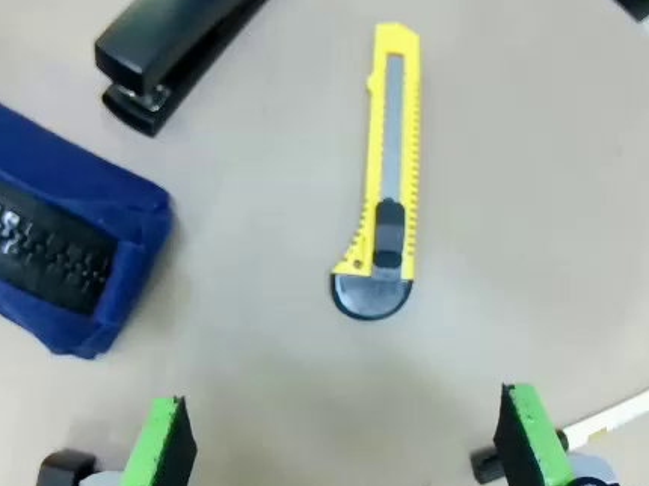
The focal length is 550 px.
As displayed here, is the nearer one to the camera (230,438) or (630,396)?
(230,438)

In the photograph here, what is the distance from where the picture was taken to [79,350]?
0.659ft

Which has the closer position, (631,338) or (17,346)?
(17,346)

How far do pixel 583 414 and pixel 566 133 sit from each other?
150 mm

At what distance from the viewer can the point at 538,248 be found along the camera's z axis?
0.27 m

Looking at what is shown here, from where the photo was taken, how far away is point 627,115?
285mm

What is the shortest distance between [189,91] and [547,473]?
0.735ft

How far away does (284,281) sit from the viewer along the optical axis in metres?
0.25

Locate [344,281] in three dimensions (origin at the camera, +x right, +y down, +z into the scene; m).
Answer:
(0.009, 0.017, 0.247)

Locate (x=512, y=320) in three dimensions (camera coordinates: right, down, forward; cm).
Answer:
(9.2, 3.8, 25.8)

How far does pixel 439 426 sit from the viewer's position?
0.25m

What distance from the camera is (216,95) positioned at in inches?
10.00

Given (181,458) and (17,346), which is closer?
(181,458)

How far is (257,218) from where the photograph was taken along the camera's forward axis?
248mm

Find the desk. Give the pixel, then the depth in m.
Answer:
(583,225), 0.270 m

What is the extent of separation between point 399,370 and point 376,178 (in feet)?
0.29

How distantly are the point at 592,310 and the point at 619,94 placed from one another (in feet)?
0.43

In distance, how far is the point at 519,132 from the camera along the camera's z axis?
0.27m
